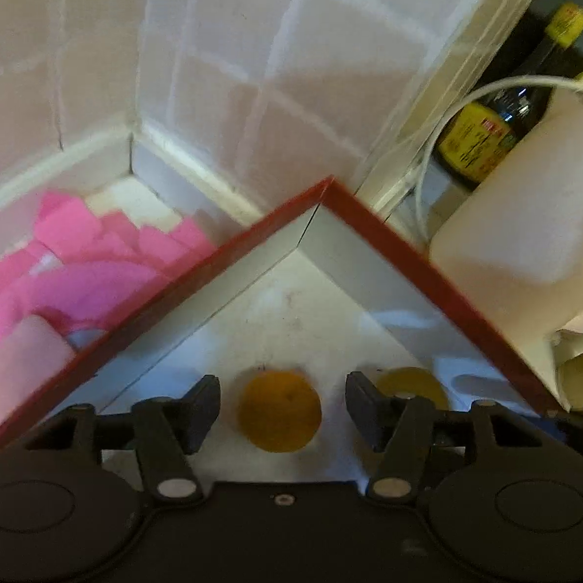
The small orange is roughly 4 cm across.
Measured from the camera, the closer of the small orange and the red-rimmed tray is the small orange.
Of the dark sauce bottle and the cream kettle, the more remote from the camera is the dark sauce bottle.
